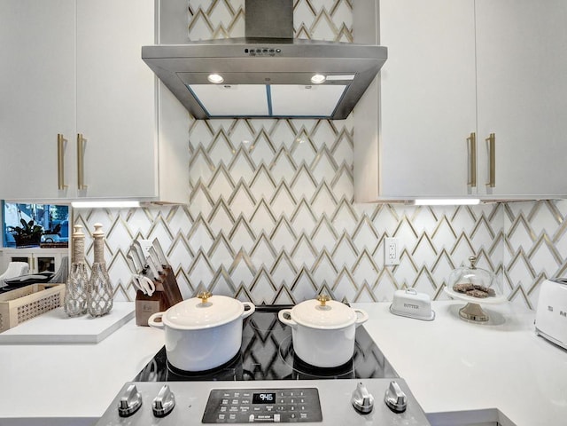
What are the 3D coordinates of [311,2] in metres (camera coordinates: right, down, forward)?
(0.13, -0.99, 1.21)

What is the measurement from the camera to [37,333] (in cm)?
92

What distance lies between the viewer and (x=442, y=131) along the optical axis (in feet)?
3.05

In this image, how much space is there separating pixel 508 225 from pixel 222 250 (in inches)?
55.4

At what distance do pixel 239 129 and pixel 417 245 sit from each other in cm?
105

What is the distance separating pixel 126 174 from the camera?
2.97 feet

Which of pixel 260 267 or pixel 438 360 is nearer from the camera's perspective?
pixel 438 360

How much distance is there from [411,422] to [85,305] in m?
1.22

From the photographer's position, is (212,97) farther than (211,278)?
No

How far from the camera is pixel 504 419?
23.5 inches

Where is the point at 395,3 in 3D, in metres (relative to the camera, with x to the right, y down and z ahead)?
(0.40, -0.74, 0.91)

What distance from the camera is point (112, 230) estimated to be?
1.24 metres

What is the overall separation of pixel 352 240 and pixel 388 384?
26.3 inches

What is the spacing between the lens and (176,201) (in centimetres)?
107

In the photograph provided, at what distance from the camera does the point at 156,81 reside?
0.91 m

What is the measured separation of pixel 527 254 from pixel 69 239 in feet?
7.02

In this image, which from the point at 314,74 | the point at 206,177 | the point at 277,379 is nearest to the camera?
the point at 277,379

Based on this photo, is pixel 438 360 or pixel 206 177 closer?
pixel 438 360

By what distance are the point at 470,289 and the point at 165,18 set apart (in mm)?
1637

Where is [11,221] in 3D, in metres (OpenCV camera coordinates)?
(-1.32, 0.04, 1.25)

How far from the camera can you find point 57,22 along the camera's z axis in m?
0.92

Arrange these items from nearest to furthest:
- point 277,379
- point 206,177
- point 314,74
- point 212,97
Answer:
point 277,379
point 314,74
point 212,97
point 206,177

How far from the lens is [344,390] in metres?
0.67
